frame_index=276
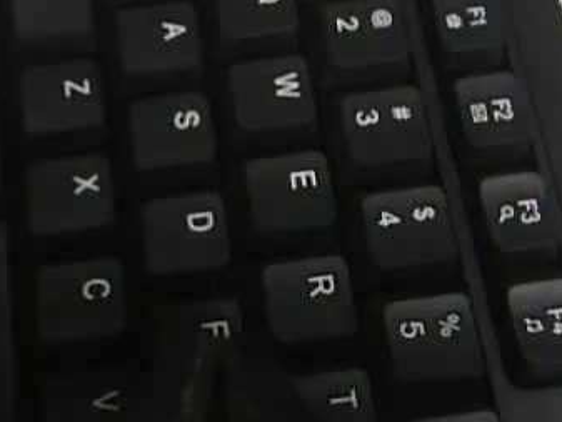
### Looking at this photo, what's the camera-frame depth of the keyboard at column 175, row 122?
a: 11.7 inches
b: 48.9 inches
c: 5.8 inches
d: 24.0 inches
c: 5.8 inches

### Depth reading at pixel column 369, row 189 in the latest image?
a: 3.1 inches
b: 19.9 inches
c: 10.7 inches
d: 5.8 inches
d: 5.8 inches

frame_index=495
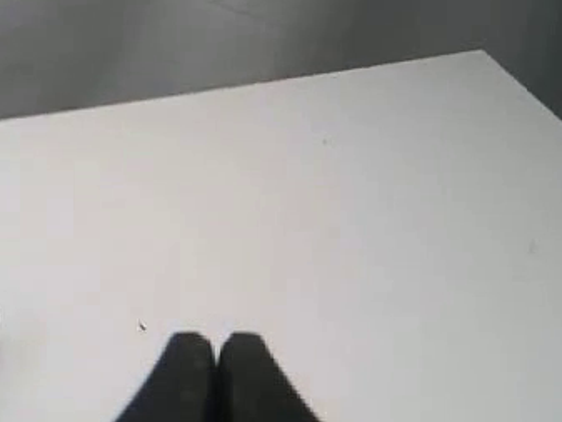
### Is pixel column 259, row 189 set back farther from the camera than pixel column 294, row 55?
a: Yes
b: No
b: No

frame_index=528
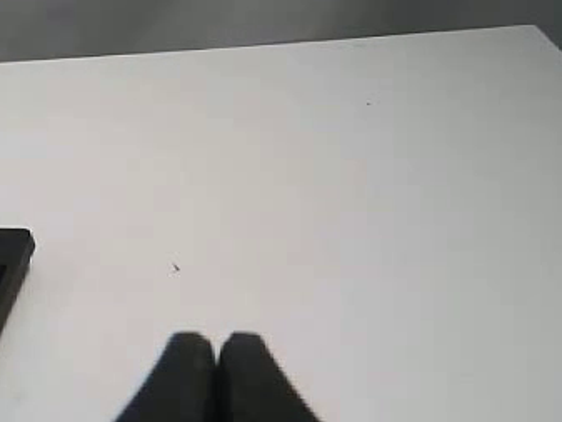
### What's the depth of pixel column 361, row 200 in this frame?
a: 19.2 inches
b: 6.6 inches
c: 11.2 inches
a: 19.2 inches

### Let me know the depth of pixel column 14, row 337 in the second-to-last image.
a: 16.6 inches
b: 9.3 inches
a: 16.6 inches

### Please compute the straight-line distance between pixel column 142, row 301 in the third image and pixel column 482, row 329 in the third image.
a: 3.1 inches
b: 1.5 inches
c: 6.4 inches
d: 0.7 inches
c: 6.4 inches

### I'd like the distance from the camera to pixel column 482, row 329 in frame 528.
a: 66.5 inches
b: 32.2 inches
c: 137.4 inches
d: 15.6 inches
d: 15.6 inches

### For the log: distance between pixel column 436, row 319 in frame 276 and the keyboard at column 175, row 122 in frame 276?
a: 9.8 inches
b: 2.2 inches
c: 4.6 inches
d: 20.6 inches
b: 2.2 inches

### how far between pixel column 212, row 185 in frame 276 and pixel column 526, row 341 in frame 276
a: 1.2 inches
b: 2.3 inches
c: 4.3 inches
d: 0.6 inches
b: 2.3 inches

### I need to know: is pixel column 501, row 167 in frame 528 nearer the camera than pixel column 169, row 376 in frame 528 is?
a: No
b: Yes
a: No

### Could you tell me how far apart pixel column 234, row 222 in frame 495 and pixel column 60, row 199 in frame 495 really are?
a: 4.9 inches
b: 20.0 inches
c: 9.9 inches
a: 4.9 inches

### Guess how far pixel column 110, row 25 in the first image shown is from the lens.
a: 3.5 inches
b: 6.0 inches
b: 6.0 inches

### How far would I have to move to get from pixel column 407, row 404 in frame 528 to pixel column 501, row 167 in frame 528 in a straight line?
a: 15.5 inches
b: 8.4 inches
b: 8.4 inches

